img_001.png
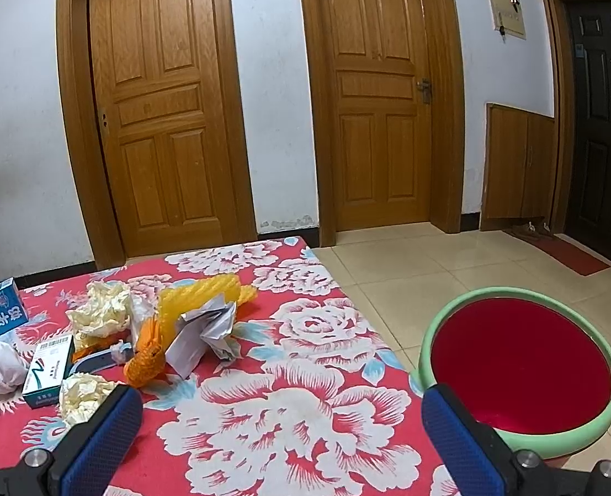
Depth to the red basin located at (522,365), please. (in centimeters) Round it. About 40 cm.
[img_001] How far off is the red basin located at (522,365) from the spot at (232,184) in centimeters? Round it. About 181 cm.
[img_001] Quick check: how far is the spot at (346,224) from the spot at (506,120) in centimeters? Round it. About 136 cm.
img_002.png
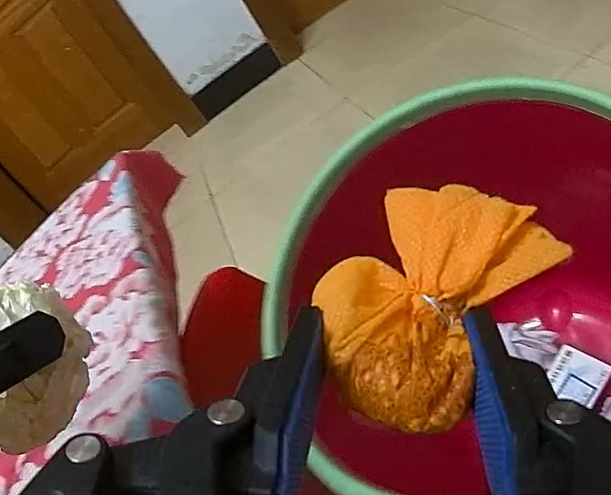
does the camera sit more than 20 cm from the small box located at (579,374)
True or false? True.
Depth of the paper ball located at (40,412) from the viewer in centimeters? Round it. About 16 cm.
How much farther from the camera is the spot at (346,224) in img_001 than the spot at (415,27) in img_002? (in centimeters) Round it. 74 cm.
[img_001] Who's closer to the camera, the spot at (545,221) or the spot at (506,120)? The spot at (506,120).
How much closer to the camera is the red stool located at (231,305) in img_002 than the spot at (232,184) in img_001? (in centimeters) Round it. 156 cm.
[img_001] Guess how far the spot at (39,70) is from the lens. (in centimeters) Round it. About 126 cm.
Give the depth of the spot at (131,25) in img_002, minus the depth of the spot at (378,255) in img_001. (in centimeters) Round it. -36 cm.
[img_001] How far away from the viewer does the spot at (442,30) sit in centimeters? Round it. About 168 cm.
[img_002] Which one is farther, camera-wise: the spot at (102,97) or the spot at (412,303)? The spot at (102,97).
